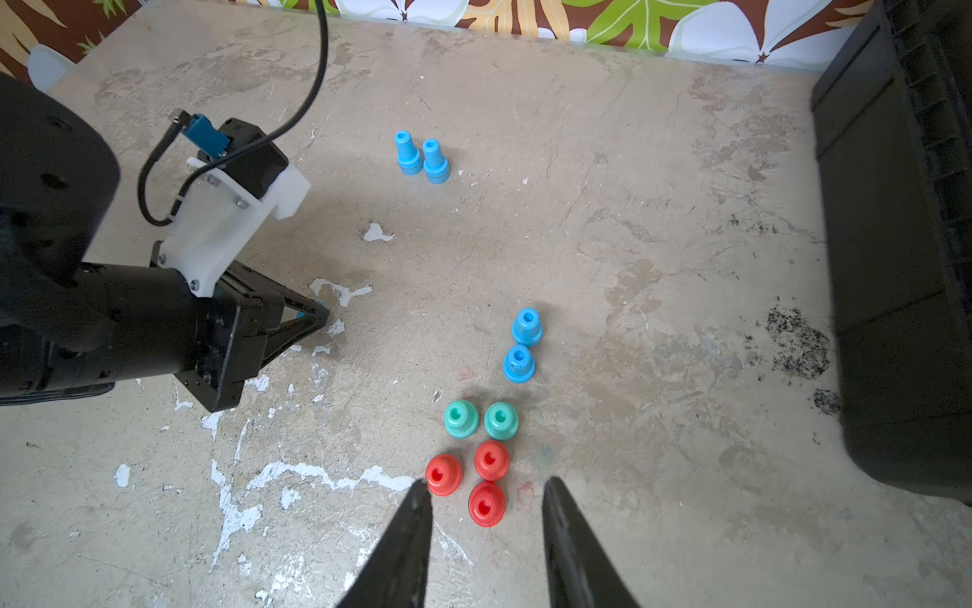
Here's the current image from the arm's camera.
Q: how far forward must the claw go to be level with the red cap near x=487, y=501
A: About 8.1 centimetres.
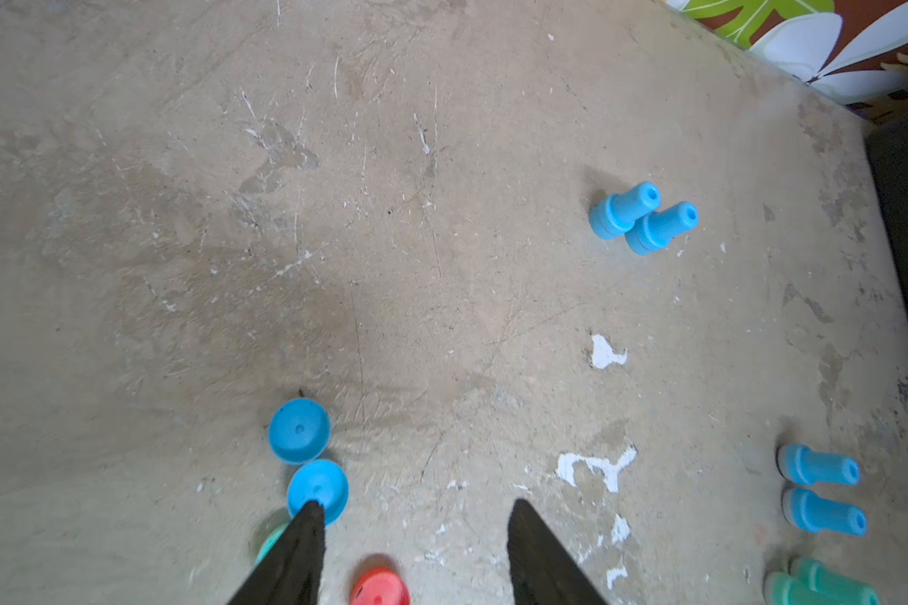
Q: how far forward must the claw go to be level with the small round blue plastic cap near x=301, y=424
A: About 6.4 centimetres.
